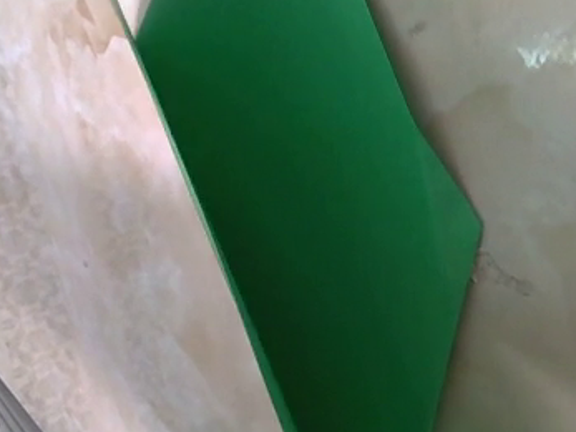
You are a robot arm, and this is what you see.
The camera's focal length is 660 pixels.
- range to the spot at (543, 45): 9 cm
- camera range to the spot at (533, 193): 10 cm
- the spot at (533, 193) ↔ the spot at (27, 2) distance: 24 cm
